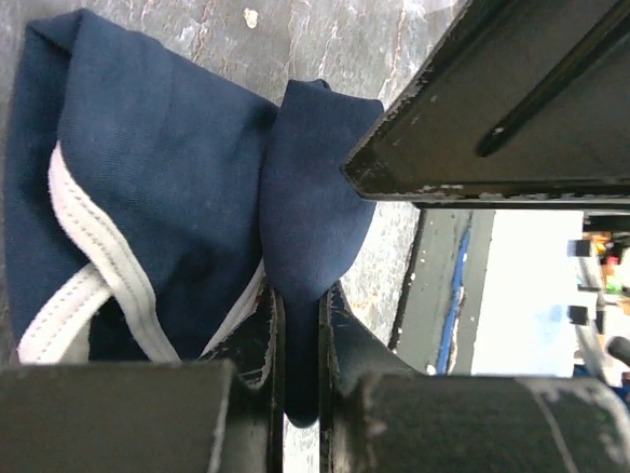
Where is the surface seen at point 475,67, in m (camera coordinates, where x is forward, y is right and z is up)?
(0.091, 0.034, 0.036)

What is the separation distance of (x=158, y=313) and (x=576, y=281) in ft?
2.528

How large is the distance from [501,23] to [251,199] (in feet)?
0.268

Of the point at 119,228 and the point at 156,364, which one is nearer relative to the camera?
the point at 156,364

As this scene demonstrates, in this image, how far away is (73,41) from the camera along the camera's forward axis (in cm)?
9.2

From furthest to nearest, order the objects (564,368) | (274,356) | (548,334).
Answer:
(564,368), (548,334), (274,356)

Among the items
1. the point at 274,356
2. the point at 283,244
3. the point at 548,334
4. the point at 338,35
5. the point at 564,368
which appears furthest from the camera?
the point at 564,368

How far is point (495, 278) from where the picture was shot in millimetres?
357

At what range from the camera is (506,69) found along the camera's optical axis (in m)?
0.087

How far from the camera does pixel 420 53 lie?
0.830 feet

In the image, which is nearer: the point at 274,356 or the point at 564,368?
the point at 274,356

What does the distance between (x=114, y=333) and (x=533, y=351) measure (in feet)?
1.571

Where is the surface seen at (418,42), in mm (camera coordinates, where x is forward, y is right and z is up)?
(251, 62, 116)

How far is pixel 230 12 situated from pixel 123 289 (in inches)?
3.89

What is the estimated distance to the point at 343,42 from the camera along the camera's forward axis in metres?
0.191

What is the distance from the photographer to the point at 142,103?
9.7cm

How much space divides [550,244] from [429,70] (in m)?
0.524

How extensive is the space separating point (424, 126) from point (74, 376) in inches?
3.43

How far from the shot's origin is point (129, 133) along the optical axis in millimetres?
95

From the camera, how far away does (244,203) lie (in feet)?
0.431

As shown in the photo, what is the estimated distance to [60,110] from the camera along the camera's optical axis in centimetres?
9.4

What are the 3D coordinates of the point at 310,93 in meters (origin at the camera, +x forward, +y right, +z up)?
(0.132, -0.002, 0.045)

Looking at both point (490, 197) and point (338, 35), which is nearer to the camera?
point (490, 197)
